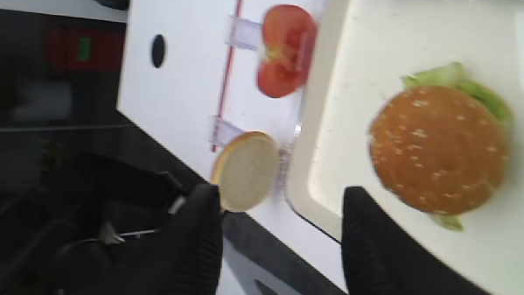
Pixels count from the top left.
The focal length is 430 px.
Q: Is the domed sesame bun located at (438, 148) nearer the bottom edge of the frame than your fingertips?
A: No
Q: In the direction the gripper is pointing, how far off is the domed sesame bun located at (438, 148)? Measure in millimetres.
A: 139 mm
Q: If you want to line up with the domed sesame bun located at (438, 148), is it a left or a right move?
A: Right
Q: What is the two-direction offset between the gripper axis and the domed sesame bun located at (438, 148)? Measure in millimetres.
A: 99 mm right; 52 mm down
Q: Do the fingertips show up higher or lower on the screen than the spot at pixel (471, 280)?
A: Higher
